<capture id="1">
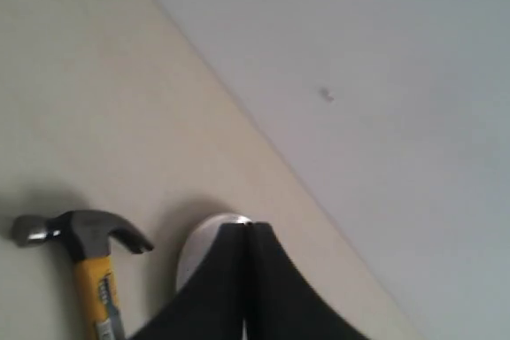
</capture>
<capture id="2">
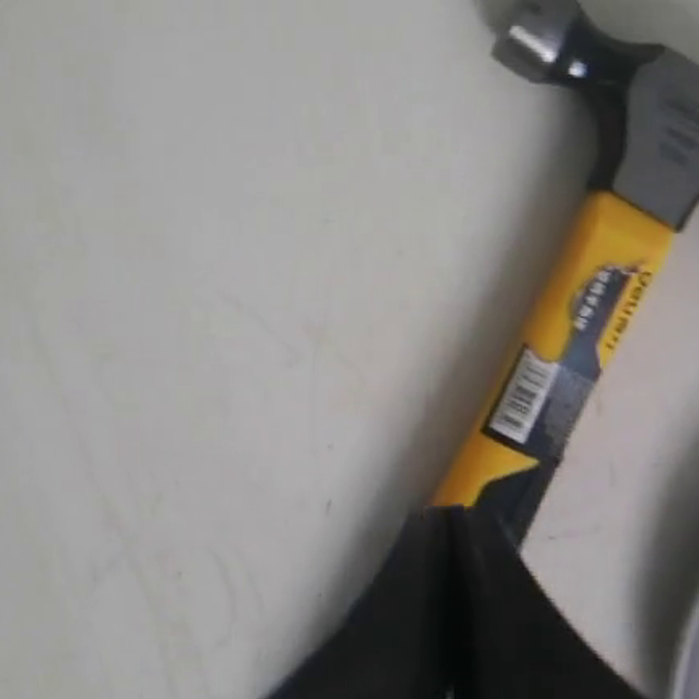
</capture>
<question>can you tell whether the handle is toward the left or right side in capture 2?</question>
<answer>Right</answer>
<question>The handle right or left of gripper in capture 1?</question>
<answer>Left</answer>
